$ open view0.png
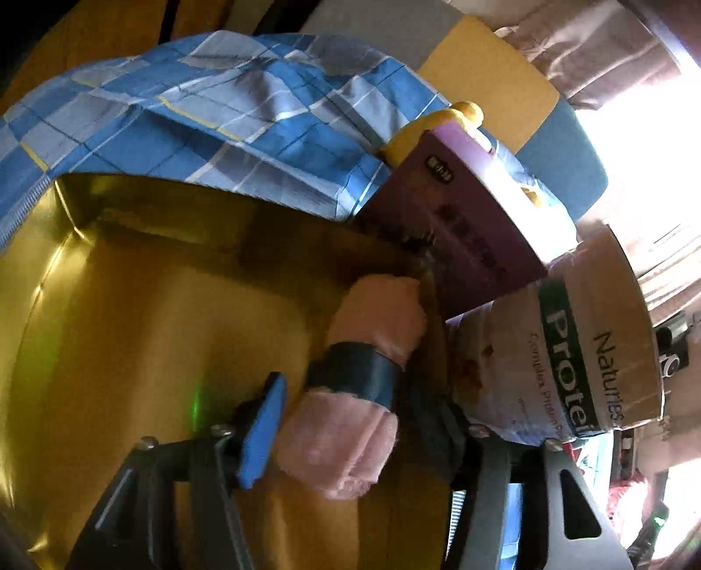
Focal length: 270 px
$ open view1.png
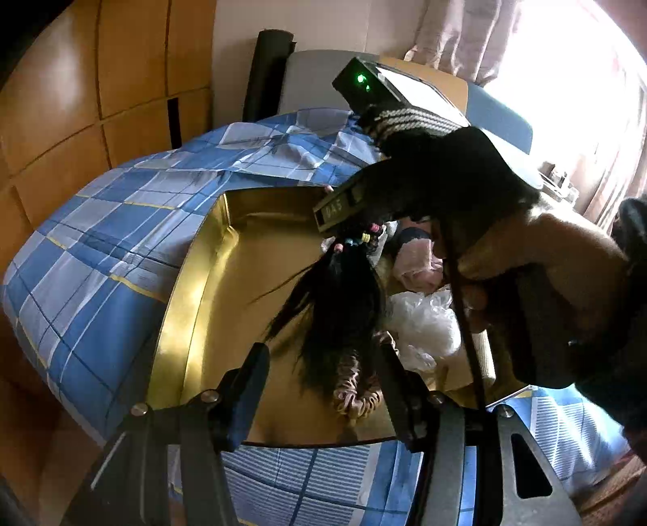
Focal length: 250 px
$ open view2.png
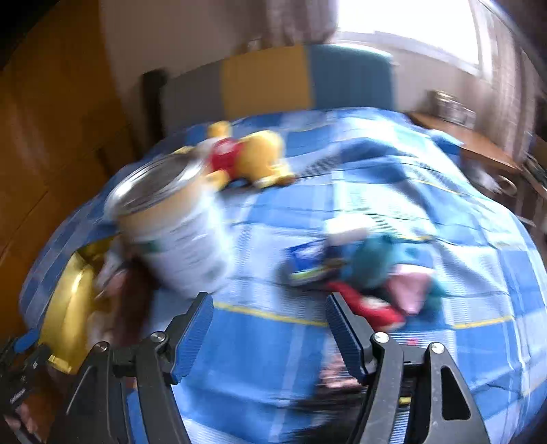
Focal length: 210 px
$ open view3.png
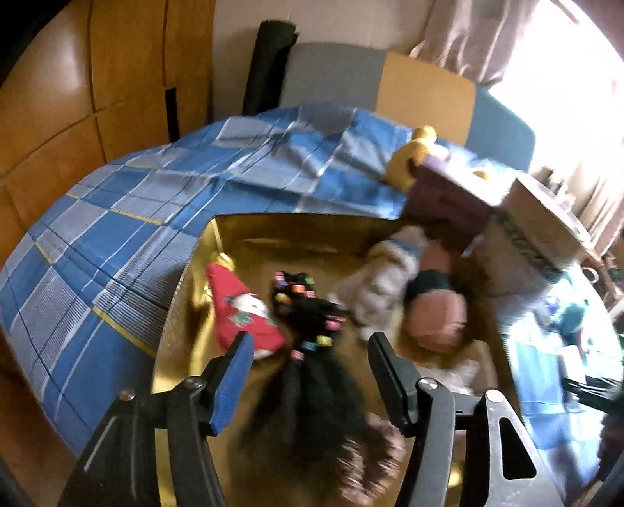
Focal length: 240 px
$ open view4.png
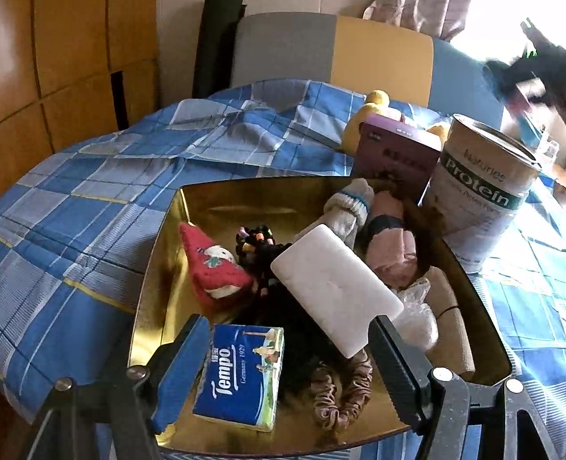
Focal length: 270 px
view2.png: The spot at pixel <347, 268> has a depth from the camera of 252 mm.
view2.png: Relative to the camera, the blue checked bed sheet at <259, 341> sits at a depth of 222 mm.
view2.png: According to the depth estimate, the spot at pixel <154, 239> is 186 mm from the camera.
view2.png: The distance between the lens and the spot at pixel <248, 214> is 376 mm.
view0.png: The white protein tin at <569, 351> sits 95 mm from the camera.
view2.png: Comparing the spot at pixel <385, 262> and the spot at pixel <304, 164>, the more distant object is the spot at pixel <304, 164>.
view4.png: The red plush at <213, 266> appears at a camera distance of 226 mm.
